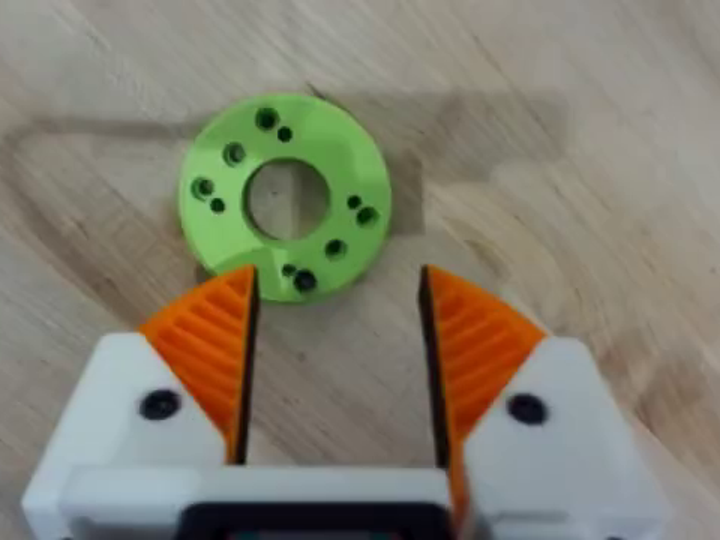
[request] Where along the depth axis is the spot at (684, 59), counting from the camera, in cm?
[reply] 26.1 centimeters.
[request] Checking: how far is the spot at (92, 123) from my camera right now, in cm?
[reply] 22.7 centimeters.
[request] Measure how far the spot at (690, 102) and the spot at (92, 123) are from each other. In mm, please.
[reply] 273 millimeters.
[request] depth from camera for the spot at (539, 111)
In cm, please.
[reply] 25.6 centimeters.
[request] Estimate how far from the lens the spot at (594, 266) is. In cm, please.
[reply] 27.6 centimeters.
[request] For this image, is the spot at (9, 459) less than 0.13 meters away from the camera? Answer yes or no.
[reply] No.
